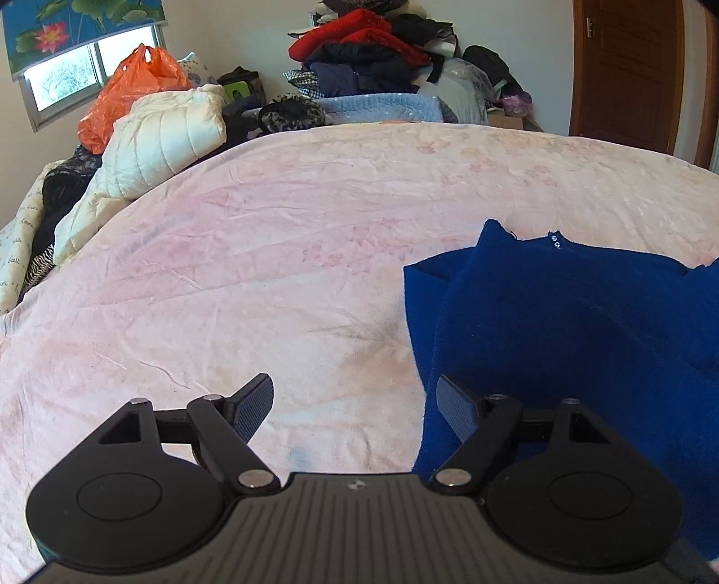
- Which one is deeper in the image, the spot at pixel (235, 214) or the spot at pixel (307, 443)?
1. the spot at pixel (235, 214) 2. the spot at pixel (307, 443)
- 1
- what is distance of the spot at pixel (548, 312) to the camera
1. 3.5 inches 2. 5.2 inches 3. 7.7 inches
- 3
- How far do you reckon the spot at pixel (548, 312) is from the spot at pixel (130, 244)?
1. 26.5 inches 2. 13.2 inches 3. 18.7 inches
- 3
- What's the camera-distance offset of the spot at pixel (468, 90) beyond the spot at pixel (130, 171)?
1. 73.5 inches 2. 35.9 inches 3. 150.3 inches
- 2
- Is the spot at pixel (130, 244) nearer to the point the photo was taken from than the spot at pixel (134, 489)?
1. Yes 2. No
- 2
